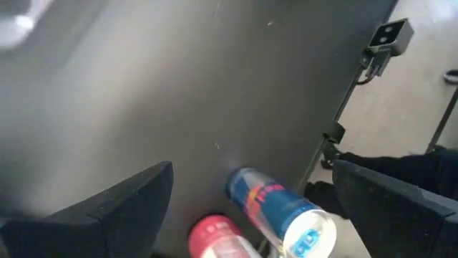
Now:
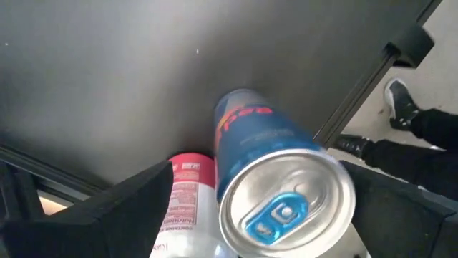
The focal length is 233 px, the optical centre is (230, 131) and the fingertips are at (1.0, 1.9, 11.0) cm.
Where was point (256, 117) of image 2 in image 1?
[279, 192]
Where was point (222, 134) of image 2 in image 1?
[259, 204]
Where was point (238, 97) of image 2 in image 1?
[252, 176]
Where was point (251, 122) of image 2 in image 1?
[279, 196]
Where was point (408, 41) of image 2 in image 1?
[332, 131]
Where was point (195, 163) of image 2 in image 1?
[221, 222]
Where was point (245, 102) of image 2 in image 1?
[263, 181]
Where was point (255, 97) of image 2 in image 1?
[263, 176]
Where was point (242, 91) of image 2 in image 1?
[249, 170]
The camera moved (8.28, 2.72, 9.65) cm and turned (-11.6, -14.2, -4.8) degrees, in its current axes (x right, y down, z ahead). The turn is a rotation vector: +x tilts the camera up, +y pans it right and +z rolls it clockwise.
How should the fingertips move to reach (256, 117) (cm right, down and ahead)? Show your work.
Same point in image 1: (279, 192)
Lens distortion: small
Without the rotation = (279, 192) rotated by (11.6, 14.2, 4.8) degrees = (337, 153)
Parallax in x = 337 - 256 = 81 px
Pixels from centre = 337 - 230 = 107 px
Depth = (focal length × move right - pixels from centre × move ahead) / parallax = (233 × 8.28 - 107 × 9.65) / 81 = (1929.24 - 1032.55) / 81 = 896.69 / 81 = 11.1 cm
Right of the camera = (x - centre x) × depth / focal length = (256 - 230) × 11.1 / 233 = 1.2 cm
Down from the camera = (y - centre y) × depth / focal length = (117 - 131) × 11.1 / 233 = -0.7 cm
From the fingertips = (right, down, depth) - fingertips = (1.2, -0.7, 11.1) - (1.0, 1.9, 11.0) = (0.2, -2.6, 0.1) cm
Between the fingers? no
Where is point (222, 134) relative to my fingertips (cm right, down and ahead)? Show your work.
Same point in image 1: (259, 204)
Lens distortion: small
Without the rotation = (259, 204) rotated by (11.6, 14.2, 4.8) degrees = (314, 162)
Parallax in x = 314 - 222 = 92 px
Pixels from centre = 314 - 230 = 84 px
Depth = (focal length × move right - pixels from centre × move ahead) / parallax = (233 × 8.28 - 84 × 9.65) / 92 = (1929.24 - 810.6) / 92 = 1118.64 / 92 = 12.2 cm
Right of the camera = (x - centre x) × depth / focal length = (222 - 230) × 12.2 / 233 = -0.4 cm
Down from the camera = (y - centre y) × depth / focal length = (134 - 131) × 12.2 / 233 = 0.2 cm
From the fingertips = (right, down, depth) - fingertips = (-0.4, 0.2, 12.2) - (1.0, 1.9, 11.0) = (-1.4, -1.7, 1.2) cm
Between the fingers? no
